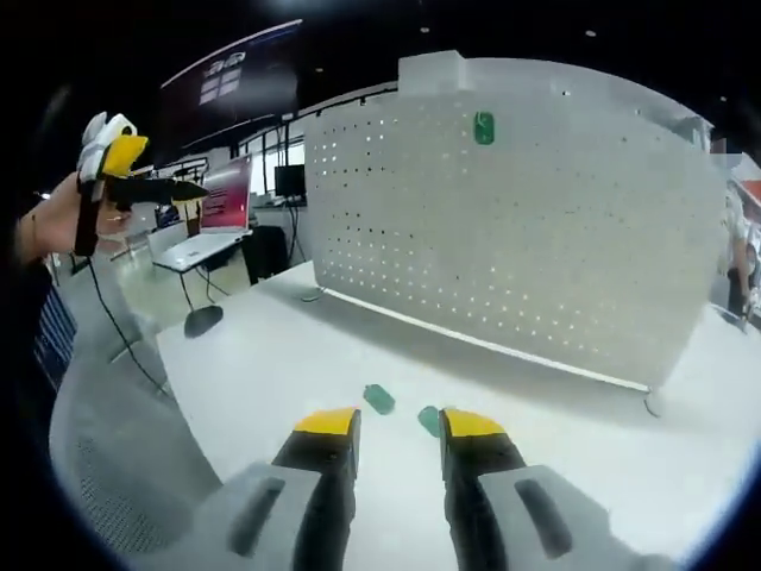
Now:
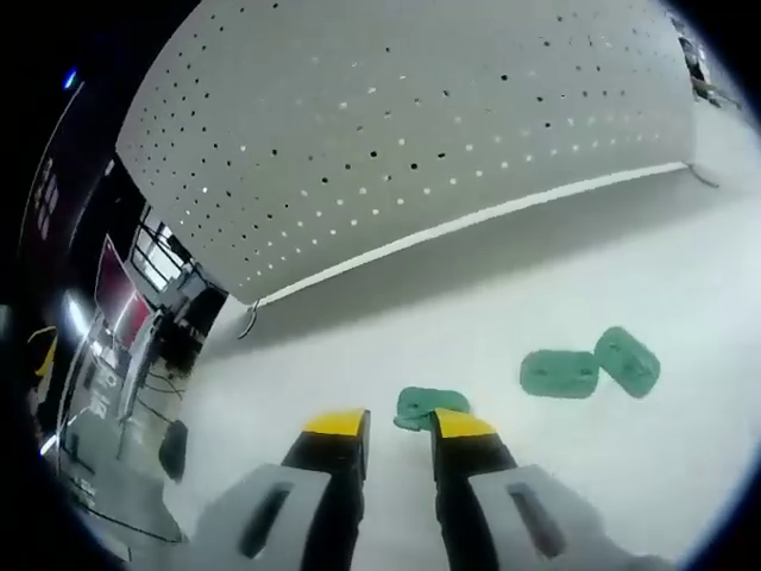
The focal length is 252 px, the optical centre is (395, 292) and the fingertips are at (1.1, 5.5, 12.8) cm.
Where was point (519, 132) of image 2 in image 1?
[533, 314]
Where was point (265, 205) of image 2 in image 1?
[373, 239]
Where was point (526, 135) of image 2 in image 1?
[537, 319]
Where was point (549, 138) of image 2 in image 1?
[551, 329]
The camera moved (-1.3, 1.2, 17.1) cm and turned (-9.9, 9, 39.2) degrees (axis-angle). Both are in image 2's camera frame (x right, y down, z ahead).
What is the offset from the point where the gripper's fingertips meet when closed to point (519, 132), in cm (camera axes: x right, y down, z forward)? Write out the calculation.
Match in image 1: (533, 314)
Lens distortion: too large to triangulate
Depth by eye ≈ 16.3 cm
Right of the camera ≈ 10.4 cm
Down from the camera ≈ -13.6 cm
Offset = (right, down, depth) − fingertips = (10.4, -13.6, 16.3) − (1.1, 5.5, 12.8) = (9.3, -19.1, 3.5) cm
If I closed now, would that point be between the fingertips? no
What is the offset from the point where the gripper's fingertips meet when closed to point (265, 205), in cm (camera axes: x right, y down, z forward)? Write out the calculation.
Match in image 1: (373, 239)
Lens distortion: too large to triangulate
Depth by eye ≈ 22.6 cm
Right of the camera ≈ -13.5 cm
Down from the camera ≈ -9.1 cm
Offset = (right, down, depth) − fingertips = (-13.5, -9.1, 22.6) − (1.1, 5.5, 12.8) = (-14.6, -14.6, 9.8) cm
If I closed now, would that point be between the fingertips? no
